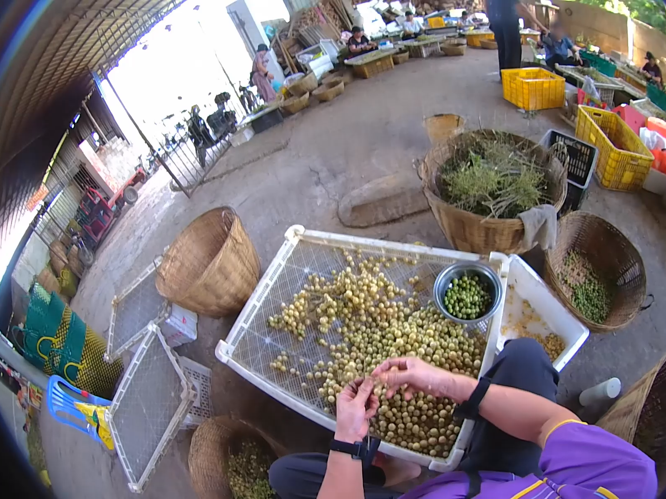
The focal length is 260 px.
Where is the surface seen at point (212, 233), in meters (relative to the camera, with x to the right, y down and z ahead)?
(-0.772, -0.101, 1.512)

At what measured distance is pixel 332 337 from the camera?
28.64 inches

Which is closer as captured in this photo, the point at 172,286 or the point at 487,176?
the point at 487,176

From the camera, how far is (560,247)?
0.79 meters

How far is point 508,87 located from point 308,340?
2.40 m

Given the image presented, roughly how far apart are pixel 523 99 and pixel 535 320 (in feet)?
5.92

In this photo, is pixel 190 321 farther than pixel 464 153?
Yes

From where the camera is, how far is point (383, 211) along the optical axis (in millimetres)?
1363

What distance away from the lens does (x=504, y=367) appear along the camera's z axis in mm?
363

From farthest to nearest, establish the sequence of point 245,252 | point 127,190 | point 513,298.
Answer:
point 127,190
point 245,252
point 513,298

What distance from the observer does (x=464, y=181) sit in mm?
724

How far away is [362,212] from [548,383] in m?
1.26

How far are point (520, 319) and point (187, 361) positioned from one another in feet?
5.04

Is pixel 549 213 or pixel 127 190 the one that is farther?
pixel 127 190

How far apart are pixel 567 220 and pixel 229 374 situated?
175.0 cm

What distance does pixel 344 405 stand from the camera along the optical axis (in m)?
0.40

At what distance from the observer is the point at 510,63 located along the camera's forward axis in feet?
5.24

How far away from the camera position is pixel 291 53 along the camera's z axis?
3.71 m

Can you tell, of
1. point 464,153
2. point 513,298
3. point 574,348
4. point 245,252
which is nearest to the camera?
point 574,348

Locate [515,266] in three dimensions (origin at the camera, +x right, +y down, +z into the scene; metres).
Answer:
(0.679, 0.067, 0.781)

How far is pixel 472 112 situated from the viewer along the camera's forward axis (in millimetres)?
1614

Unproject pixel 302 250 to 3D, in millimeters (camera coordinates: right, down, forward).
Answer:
(-118, 5, 1000)

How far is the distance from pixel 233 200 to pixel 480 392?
7.998ft
